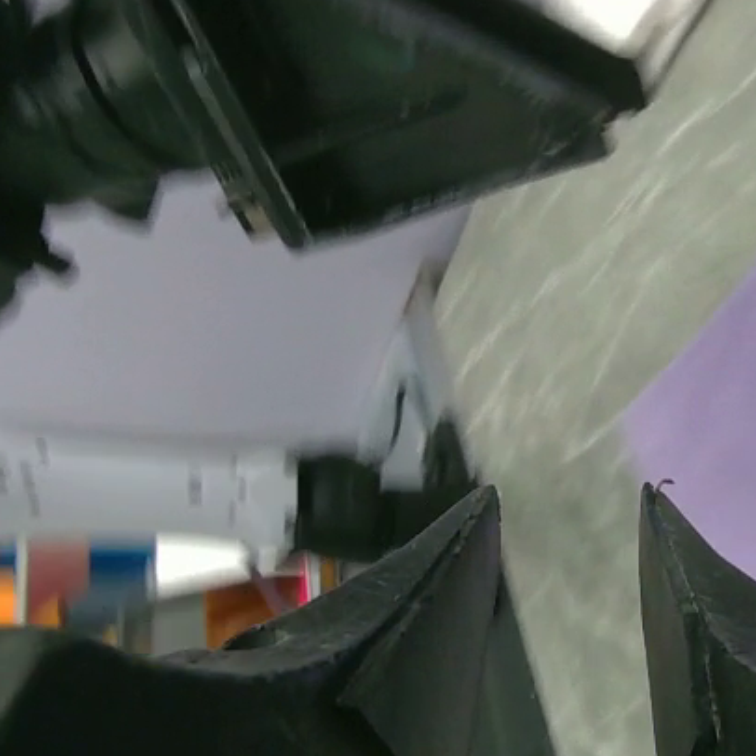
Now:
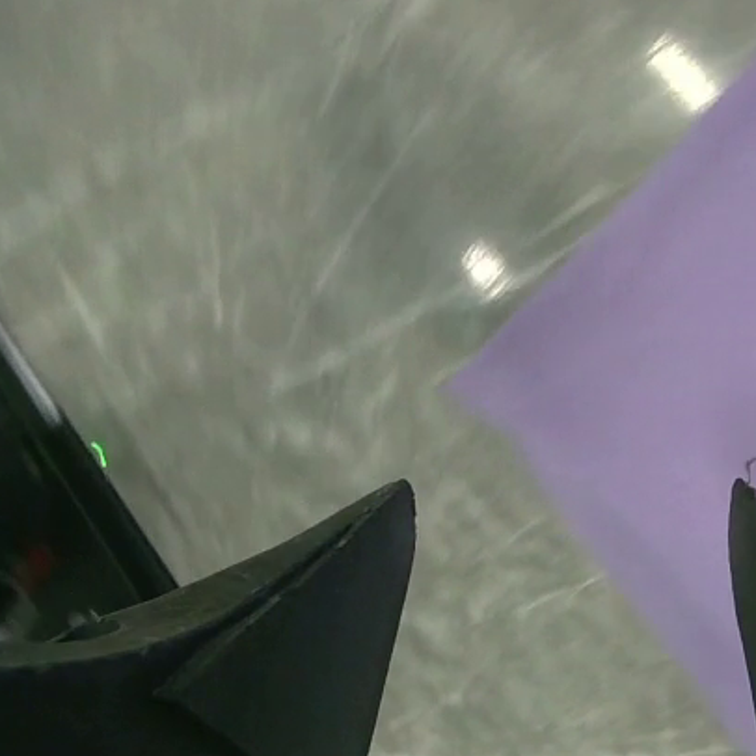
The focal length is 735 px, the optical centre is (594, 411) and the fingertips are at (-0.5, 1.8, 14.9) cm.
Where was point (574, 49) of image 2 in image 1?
[733, 205]
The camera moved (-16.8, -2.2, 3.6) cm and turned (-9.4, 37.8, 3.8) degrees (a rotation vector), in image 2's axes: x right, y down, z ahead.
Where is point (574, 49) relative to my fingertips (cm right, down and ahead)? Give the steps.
In image 1: (733, 205)
Lens distortion: small
With the camera's turn undone = (733, 205) rotated by (9.4, -37.8, -3.8) degrees = (186, 38)
Disparity in x = 186 - 574 = -388 px
Pixels from centre = 186 - 594 = -408 px
Depth = (focal length * move right - pixels from centre * move ahead) / disparity = (735 * (-16.8) - (-408) * 3.6) / (-388) = (-12348 - (-1468.8)) / (-388) = -10879.2 / (-388) = 28.0 cm
Right of the camera = (x - centre x) * depth / focal length = (574 - 594) * 28.0 / 735 = -0.8 cm
Down from the camera = (y - centre y) * depth / focal length = (49 - 411) * 28.0 / 735 = -13.8 cm
Offset = (right, down, depth) - fingertips = (-0.8, -13.8, 28.0) - (-0.5, 1.8, 14.9) = (-0.3, -15.6, 13.1) cm
Between the fingers? no
